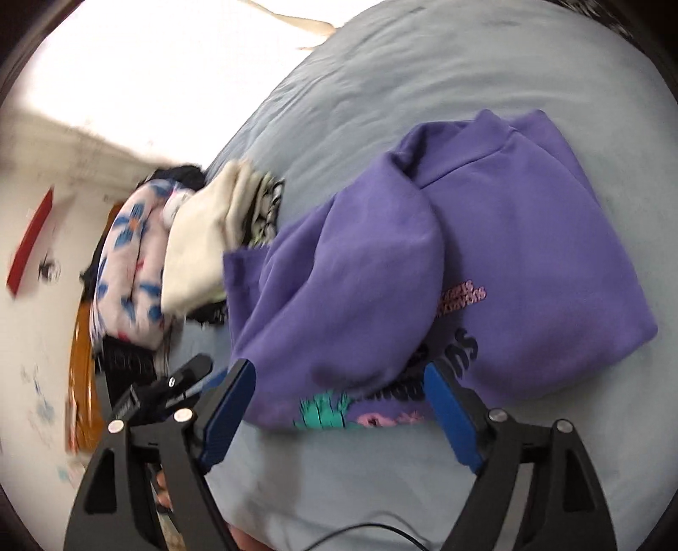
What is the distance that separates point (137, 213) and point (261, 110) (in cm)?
62.1

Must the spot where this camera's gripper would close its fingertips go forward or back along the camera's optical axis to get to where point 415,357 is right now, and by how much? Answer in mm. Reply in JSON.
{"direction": "forward", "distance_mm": 69}

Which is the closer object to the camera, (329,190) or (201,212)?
(329,190)

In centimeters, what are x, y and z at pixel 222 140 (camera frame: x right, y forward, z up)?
(-57.8, 100.6, 72.9)

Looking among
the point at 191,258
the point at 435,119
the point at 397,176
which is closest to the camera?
the point at 397,176

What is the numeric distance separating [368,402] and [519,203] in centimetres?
21.9

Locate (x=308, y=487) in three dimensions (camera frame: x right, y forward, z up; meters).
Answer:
(-0.041, 0.251, -0.242)

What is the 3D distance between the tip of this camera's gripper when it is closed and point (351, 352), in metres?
0.055

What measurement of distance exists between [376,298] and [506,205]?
0.476ft

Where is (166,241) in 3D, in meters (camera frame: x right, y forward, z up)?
(-0.658, 0.800, 0.186)

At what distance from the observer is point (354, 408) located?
220 mm

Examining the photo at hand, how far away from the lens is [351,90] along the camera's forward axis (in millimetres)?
413

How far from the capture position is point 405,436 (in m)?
0.199

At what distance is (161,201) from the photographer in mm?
813

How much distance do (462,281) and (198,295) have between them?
43.7 cm

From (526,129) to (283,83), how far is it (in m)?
0.996

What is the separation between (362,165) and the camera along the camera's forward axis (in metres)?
0.336

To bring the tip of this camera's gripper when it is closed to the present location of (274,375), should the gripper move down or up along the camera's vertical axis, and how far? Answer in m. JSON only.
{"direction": "down", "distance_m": 0.036}

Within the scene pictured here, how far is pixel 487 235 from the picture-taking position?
0.185m

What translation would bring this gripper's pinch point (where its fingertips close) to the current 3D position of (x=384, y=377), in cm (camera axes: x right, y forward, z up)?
(3.1, 5.5, -2.8)

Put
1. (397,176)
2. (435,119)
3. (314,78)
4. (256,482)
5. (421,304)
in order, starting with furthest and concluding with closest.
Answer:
(314,78) → (256,482) → (435,119) → (397,176) → (421,304)

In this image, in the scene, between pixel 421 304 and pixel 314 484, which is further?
pixel 314 484

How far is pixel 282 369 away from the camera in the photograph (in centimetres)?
20.6

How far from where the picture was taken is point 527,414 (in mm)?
138

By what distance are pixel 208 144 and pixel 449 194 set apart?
1262 mm

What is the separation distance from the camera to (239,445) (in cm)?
38.3
